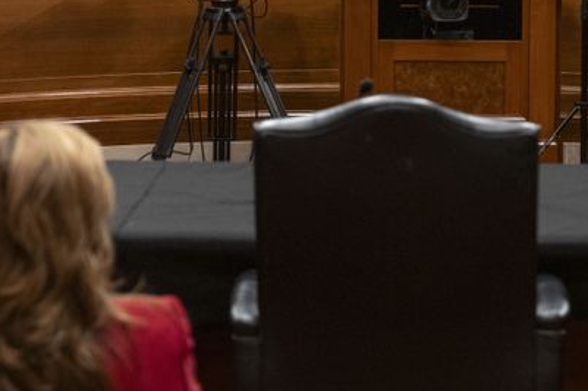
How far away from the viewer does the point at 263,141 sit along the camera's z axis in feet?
16.1

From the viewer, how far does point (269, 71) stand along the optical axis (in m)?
11.9

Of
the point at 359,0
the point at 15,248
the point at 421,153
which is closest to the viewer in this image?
the point at 15,248

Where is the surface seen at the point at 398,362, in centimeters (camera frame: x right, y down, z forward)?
(17, 28, 505)

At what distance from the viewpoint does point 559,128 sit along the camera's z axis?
456 inches

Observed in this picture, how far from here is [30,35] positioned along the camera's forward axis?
12.2 m

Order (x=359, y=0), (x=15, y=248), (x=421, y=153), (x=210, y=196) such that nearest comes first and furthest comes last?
(x=15, y=248) → (x=421, y=153) → (x=210, y=196) → (x=359, y=0)

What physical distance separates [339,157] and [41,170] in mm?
972

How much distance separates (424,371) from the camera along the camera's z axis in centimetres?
505

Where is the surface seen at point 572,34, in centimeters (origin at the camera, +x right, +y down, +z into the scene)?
(114, -66, 1247)

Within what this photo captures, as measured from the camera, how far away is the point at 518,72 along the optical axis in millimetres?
11350

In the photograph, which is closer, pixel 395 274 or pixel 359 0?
pixel 395 274

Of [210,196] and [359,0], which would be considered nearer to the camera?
[210,196]

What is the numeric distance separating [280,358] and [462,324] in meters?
0.31

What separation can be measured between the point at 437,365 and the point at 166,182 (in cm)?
126

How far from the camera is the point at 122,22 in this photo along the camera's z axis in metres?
12.4

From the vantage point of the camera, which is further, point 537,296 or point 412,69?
point 412,69

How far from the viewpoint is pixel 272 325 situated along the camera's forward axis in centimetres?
504

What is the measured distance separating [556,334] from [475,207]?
0.98 feet

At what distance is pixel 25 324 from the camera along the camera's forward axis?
400 cm

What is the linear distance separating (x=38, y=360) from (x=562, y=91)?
8761 mm

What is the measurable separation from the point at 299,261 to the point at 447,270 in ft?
0.79

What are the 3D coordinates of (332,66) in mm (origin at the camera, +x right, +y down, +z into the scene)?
(157, -532, 12597)
